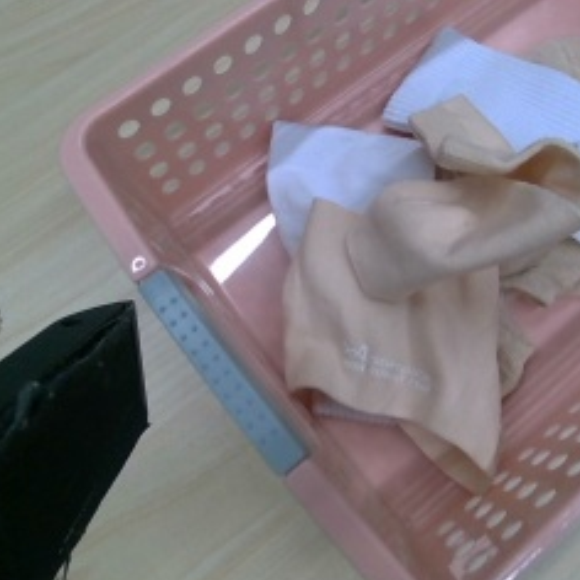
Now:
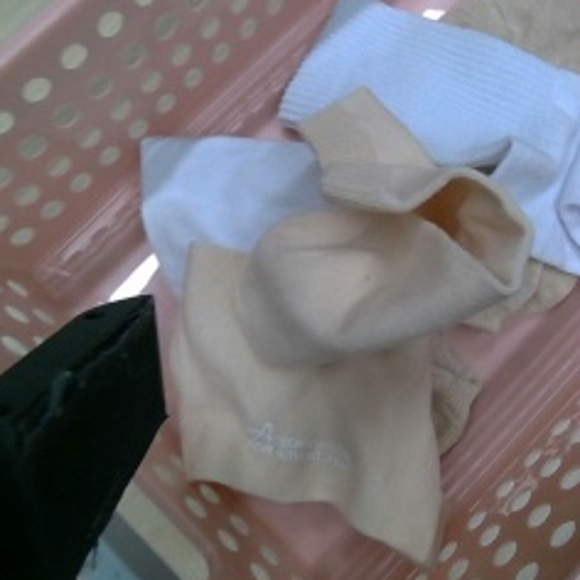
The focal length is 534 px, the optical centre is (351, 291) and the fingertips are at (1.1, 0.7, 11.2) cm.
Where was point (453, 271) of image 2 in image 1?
[546, 207]
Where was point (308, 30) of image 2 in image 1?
[407, 56]
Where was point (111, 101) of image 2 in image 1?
[263, 86]
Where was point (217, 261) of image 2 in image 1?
[335, 214]
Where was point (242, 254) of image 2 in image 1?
[353, 213]
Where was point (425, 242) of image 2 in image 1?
[518, 194]
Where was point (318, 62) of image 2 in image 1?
[418, 79]
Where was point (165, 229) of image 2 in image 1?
[287, 193]
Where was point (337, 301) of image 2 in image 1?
[444, 235]
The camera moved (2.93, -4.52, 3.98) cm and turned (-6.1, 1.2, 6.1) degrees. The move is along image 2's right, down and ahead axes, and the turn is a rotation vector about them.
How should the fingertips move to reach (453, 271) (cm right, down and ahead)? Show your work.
Same point in image 1: (546, 207)
Lens distortion: small
Corrected for the turn = (546, 207) rotated by (6.1, -1.2, -6.1) degrees = (525, 128)
Parallax in y = 128 - 271 = -143 px
Pixels from centre = 128 - 291 = -163 px
Depth = (focal length × move down - pixels from centre × move ahead) / parallax = (534 × (-4.52) - (-163) × 3.98) / (-143) = (-2413.68 - (-648.74)) / (-143) = -1764.94 / (-143) = 12.3 cm
Right of the camera = (x - centre x) × depth / focal length = (453 - 351) × 12.3 / 534 = 2.3 cm
Down from the camera = (y - centre y) × depth / focal length = (271 - 291) × 12.3 / 534 = -0.5 cm
From the fingertips = (right, down, depth) - fingertips = (2.3, -0.5, 12.3) - (1.1, 0.7, 11.2) = (1.2, -1.2, 1.1) cm
Between the fingers? maybe
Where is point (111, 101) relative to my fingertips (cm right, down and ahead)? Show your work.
Same point in image 1: (263, 86)
Lens distortion: small
Corrected for the turn = (263, 86) rotated by (6.1, -1.2, -6.1) degrees = (221, 29)
Parallax in x = 221 - 111 = 110 px
Pixels from centre = 221 - 351 = -130 px
Depth = (focal length × move right - pixels from centre × move ahead) / parallax = (534 × 2.93 - (-130) × 3.98) / 110 = (1564.62 - (-517.4)) / 110 = 2082.02 / 110 = 18.9 cm
Right of the camera = (x - centre x) × depth / focal length = (111 - 351) × 18.9 / 534 = -8.5 cm
Down from the camera = (y - centre y) × depth / focal length = (101 - 291) × 18.9 / 534 = -6.7 cm
From the fingertips = (right, down, depth) - fingertips = (-8.5, -6.7, 18.9) - (1.1, 0.7, 11.2) = (-9.6, -7.4, 7.7) cm
Between the fingers? no
